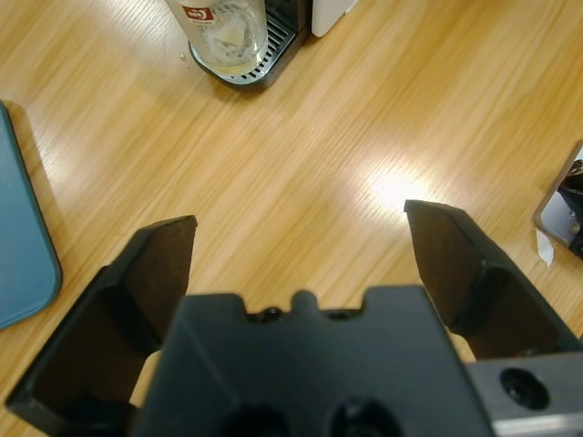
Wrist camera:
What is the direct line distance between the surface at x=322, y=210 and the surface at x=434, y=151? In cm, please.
12.6

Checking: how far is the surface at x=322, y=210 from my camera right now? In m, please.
0.265

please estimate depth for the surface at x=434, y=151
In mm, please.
268

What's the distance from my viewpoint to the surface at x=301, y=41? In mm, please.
260

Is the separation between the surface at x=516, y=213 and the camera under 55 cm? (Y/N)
Y

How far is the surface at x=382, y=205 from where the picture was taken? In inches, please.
10.5

